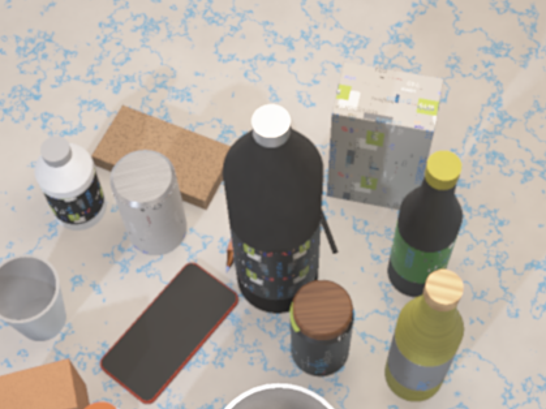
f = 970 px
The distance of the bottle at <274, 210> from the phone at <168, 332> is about 0.257 meters.
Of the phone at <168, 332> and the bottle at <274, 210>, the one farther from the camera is the phone.
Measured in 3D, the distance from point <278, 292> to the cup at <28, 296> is 0.270 meters.
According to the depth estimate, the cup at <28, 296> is 1.023 meters from the camera.
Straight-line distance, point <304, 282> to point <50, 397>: 0.270 meters.
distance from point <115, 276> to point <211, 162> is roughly 0.166 meters
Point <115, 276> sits 1.048 meters from the camera.
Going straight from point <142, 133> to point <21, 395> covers 0.340 meters.
